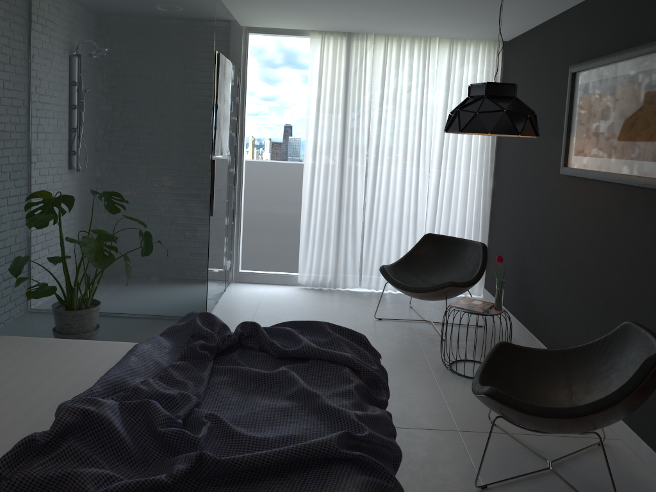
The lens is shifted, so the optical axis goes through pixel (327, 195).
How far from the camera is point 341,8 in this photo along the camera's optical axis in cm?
433

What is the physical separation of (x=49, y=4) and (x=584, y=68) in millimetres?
3812

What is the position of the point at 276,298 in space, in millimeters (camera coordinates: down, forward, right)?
(944, 5199, -474)

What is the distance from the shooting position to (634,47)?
3062 millimetres

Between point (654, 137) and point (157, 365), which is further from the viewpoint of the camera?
point (654, 137)

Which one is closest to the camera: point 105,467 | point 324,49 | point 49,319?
point 105,467

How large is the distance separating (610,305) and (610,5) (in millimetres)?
1752

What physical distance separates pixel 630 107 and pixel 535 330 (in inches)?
74.8

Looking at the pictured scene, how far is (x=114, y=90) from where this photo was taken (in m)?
4.29

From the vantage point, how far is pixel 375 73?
539cm

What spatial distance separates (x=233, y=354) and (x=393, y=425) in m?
0.74

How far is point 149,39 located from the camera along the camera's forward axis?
4.25m

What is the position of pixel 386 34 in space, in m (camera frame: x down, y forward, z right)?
(-1.51, 5.32, 0.55)

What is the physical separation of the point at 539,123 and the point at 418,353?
199 cm

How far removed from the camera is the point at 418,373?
3.69 m

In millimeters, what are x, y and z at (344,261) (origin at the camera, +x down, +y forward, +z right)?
(644, 5562, 167)

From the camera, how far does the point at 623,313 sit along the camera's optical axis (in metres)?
3.03

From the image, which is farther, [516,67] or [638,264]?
[516,67]

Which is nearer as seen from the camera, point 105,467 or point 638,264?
point 105,467

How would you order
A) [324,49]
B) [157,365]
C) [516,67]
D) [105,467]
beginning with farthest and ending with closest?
[324,49]
[516,67]
[157,365]
[105,467]

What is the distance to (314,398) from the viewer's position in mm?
2013

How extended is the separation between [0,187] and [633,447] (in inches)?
166

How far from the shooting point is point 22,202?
14.1ft
